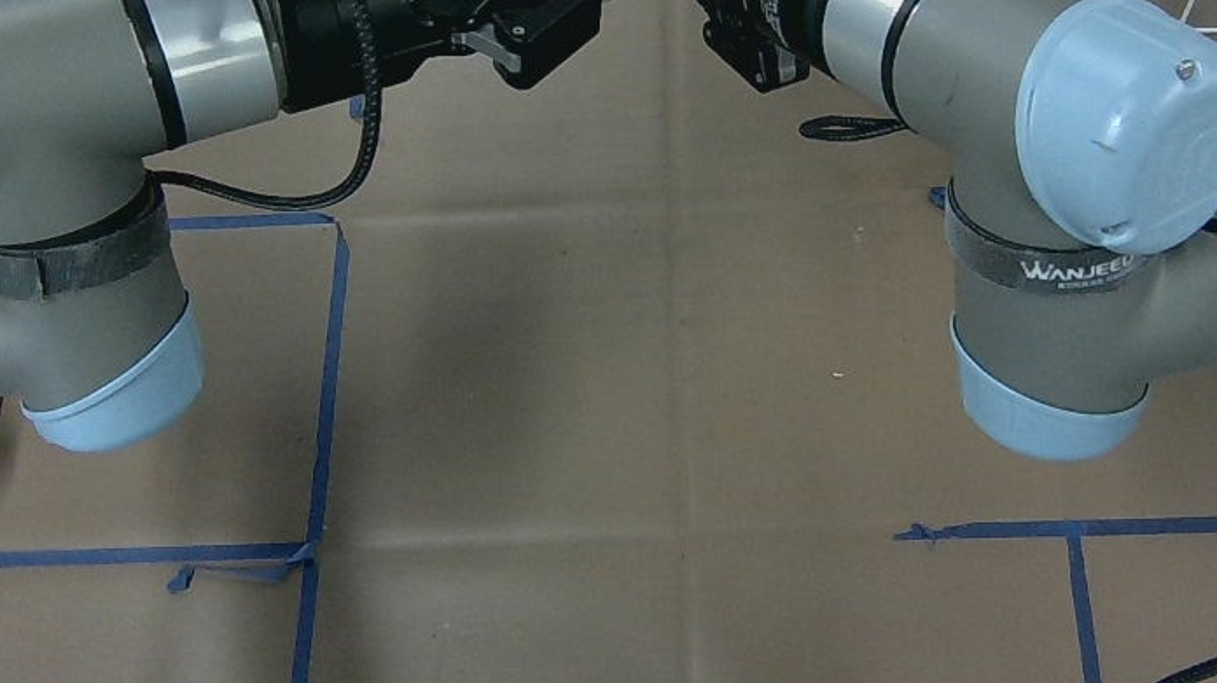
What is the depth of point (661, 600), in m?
0.772
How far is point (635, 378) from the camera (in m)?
0.832
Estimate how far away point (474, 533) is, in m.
0.797
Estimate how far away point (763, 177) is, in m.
0.890
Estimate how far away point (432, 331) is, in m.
0.857
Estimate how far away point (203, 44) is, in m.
0.467
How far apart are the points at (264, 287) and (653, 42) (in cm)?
34.1
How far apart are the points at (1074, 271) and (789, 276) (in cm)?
43.1
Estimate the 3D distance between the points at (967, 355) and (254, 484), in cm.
52.7
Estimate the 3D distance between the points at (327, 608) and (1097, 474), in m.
0.501
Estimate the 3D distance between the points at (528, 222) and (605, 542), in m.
0.235
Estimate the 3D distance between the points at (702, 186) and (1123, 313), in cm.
46.8
